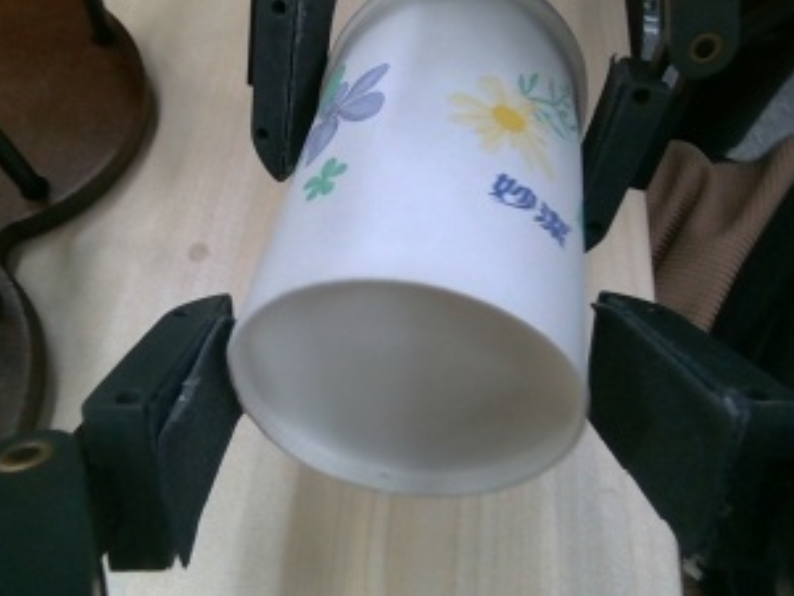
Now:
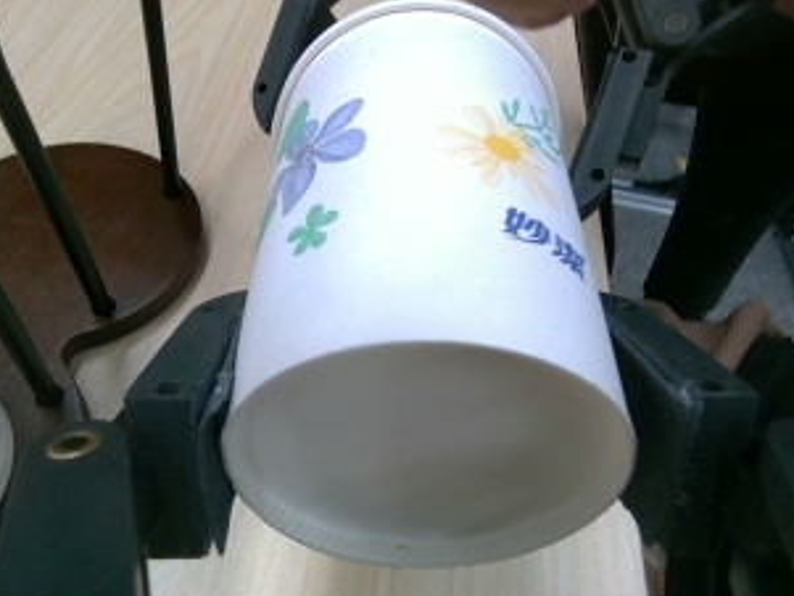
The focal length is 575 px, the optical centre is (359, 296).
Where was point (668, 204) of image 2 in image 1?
hidden
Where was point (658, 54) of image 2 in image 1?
moved
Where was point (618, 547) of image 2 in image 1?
hidden
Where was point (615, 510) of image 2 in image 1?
hidden
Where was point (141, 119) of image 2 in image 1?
out of view
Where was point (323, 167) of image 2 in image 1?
moved
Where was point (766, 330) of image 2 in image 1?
out of view
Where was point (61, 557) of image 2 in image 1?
on the gripper
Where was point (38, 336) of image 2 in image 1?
out of view
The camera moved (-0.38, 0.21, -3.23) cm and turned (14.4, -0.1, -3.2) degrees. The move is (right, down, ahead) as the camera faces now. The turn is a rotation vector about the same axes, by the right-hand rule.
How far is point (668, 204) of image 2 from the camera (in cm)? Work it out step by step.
Match in image 1: hidden, so can't triangulate
Estimated depth ≈ 128.0 cm
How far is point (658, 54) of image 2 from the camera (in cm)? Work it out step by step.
Match in image 1: it moved, so can't triangulate
Estimated depth ≈ 12.6 cm
